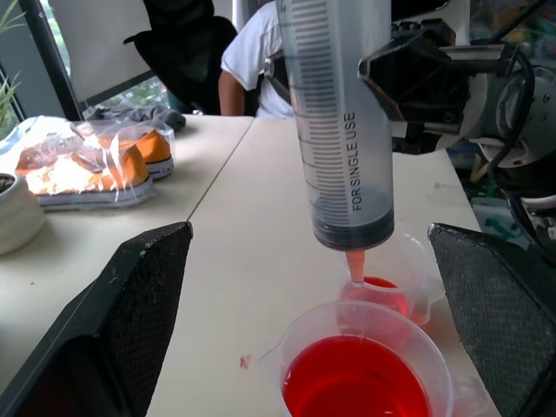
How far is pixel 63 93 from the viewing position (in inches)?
34.24

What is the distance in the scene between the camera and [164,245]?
0.08m

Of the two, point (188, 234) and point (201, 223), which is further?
point (201, 223)

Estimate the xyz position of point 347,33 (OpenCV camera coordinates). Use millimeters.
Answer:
(29, -73, 142)

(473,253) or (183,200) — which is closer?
(473,253)

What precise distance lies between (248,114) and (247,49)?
21.6cm

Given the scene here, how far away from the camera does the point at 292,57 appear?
0.16 meters

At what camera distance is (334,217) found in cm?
19.3

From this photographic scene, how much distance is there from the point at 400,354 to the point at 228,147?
50.1 cm

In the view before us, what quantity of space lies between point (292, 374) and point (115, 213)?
0.37 meters

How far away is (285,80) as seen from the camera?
0.646 feet

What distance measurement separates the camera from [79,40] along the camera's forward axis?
92.4cm

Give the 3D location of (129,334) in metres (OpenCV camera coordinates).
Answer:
(-0.028, 0.024, 0.063)

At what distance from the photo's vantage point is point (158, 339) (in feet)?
0.24

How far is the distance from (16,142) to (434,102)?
0.61 metres

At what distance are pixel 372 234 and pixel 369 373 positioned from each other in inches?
4.17

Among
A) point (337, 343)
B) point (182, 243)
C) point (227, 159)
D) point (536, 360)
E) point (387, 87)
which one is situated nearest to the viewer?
point (536, 360)

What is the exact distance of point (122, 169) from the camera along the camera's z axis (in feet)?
1.50

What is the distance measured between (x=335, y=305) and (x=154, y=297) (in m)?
0.15

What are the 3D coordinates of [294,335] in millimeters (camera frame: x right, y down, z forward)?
(10, 79, 212)

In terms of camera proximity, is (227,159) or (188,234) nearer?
(188,234)

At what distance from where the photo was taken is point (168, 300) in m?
0.08

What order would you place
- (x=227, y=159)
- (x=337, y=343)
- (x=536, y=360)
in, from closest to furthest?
1. (x=536, y=360)
2. (x=337, y=343)
3. (x=227, y=159)
